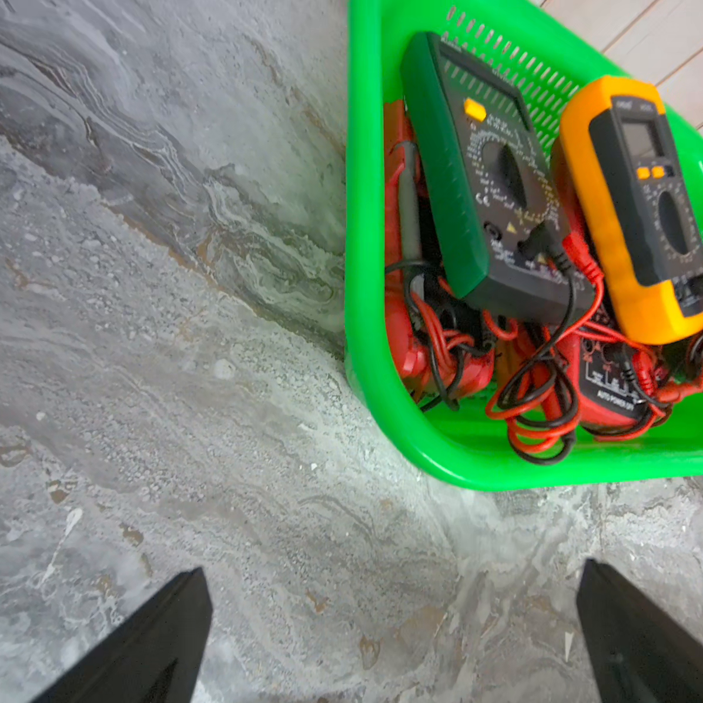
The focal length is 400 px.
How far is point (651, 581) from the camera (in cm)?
35.3
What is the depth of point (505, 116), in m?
0.23
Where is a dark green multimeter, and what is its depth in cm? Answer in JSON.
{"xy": [492, 190], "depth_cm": 18.6}
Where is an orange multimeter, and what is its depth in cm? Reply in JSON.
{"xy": [617, 140], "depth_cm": 20.6}
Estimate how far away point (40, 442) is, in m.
0.17
